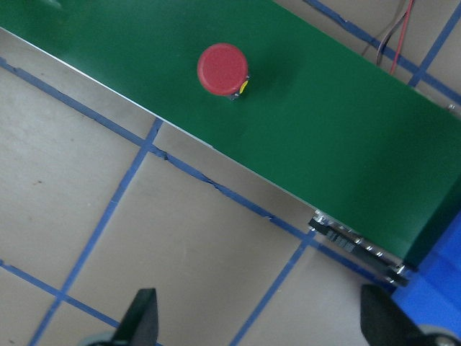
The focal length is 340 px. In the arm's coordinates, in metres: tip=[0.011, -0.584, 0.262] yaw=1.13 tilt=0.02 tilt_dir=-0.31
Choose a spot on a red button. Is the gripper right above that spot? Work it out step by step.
Red button: pixel (223, 65)
Where the gripper would land: (241, 190)
Gap right in the image: about -0.016 m
Gap up in the image: about 0.127 m
Image right, in the arm's axes = (cos(yaw), sin(yaw)) = (cos(1.13), sin(1.13)) = (0.427, 0.904)
Image up, in the arm's axes = (-sin(yaw), cos(yaw)) = (-0.904, 0.427)
Move = gap right * image right + gap up * image up = -0.016 * (0.427, 0.904) + 0.127 * (-0.904, 0.427) = (-0.122, 0.040) m
Target = tip + move = (0.011, -0.584) + (-0.122, 0.040) = (-0.111, -0.544) m
Distance to move = sqrt((-0.122)^2 + 0.040^2) = 0.128 m
Lined up (within 0.02 m)? 0.128 >= 0.02, so no
